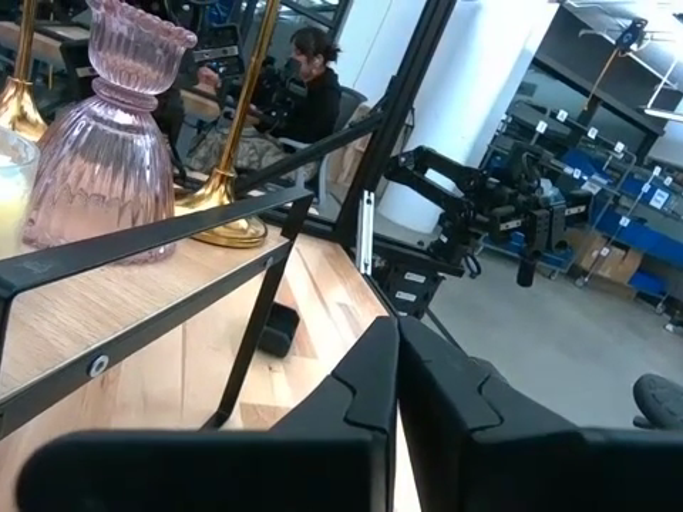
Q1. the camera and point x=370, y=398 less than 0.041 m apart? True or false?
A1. False

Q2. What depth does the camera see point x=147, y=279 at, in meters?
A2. 0.18 m

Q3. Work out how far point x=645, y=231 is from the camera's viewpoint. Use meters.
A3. 4.96 m

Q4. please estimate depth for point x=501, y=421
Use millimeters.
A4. 59 mm

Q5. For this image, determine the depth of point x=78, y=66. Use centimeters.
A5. 50 cm

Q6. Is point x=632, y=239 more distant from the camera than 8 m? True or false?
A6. False

